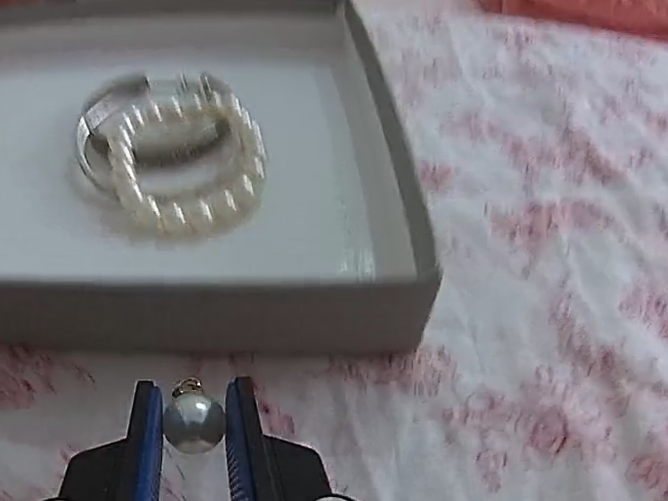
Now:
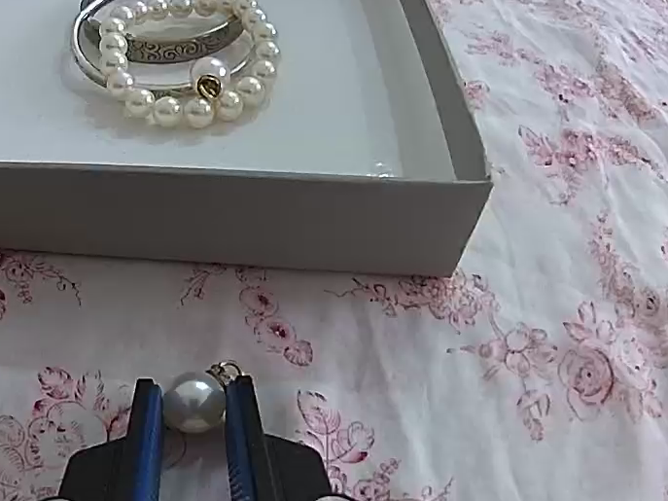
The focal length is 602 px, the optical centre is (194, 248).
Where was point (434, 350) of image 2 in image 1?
[401, 419]
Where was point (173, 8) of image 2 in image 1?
[168, 116]
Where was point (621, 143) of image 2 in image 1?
[585, 207]
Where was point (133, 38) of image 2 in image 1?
[135, 147]
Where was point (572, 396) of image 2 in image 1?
[528, 449]
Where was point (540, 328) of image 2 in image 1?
[498, 391]
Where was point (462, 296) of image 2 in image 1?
[426, 368]
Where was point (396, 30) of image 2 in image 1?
[369, 123]
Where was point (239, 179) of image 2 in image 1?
[223, 286]
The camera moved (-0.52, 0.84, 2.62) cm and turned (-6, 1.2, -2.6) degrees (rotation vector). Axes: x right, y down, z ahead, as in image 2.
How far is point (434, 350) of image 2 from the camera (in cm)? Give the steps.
Same point in image 1: (401, 419)
Lens distortion: too large to triangulate
Estimated depth ~ 13.6 cm
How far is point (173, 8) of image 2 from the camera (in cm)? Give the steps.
Same point in image 1: (168, 116)
Lens distortion: too large to triangulate
Estimated depth ~ 21.9 cm
